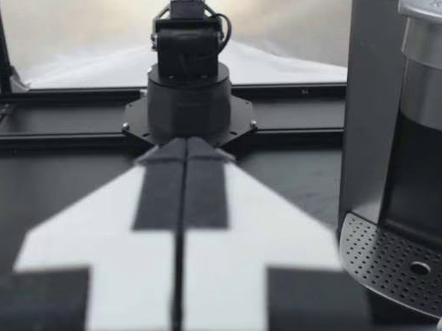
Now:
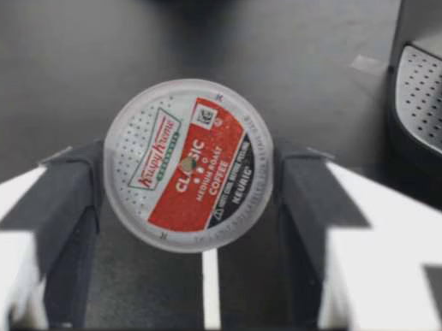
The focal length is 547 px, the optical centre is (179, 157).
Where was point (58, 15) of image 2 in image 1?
[81, 182]
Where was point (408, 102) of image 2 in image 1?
[348, 253]
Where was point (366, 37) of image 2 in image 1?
[320, 206]
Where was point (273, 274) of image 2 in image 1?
out of view
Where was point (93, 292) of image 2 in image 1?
out of view
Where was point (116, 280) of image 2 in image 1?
out of view
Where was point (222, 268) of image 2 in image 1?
out of view
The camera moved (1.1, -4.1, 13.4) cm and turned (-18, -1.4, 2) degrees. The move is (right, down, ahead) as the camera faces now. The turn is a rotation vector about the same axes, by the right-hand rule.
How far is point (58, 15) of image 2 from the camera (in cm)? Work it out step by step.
Match in image 1: (81, 182)
Lens distortion: small
Without the rotation = (81, 182) rotated by (18, 1.4, -2) degrees = (90, 10)
Parallax in x = 90 - 58 = 32 px
Pixels from centre = 90 - 179 = -89 px
Depth = (focal length · move right - pixels from centre · move ahead) / parallax = (547 · 1.1 - (-89) · 13.4) / 32 = (601.7 - (-1192.6)) / 32 = 1794.3 / 32 = 56.1 cm
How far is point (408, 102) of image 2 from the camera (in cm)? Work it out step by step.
Match in image 1: (348, 253)
Lens distortion: small
Without the rotation = (348, 253) rotated by (18, 1.4, -2) degrees = (362, 74)
Parallax in x = 362 - 408 = -46 px
Pixels from centre = 362 - 179 = 183 px
Depth = (focal length · move right - pixels from centre · move ahead) / parallax = (547 · 1.1 - 183 · 13.4) / (-46) = (601.7 - 2452.2) / (-46) = -1850.5 / (-46) = 40.2 cm
